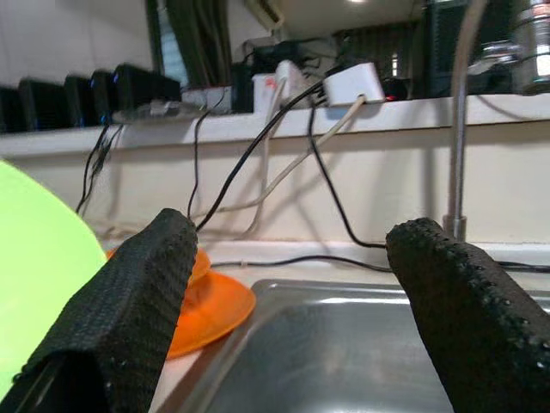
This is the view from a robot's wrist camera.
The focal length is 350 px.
### Please report the distance between the lens and the spot at (487, 275). I need it in cm.
6.8 cm

### Depth estimate for the spot at (246, 279), please. I need it in cm.
49.4 cm

### Is the spot at (266, 334) set back farther from the camera than the spot at (413, 151)?
No

### please estimate depth for the spot at (274, 399)
I need it in cm.
39.0 cm

### Taking 23 cm as the threshold, is the spot at (319, 231) beyond it from the camera?
Yes

### Find the depth of the spot at (358, 323). I need it in cm.
42.6 cm

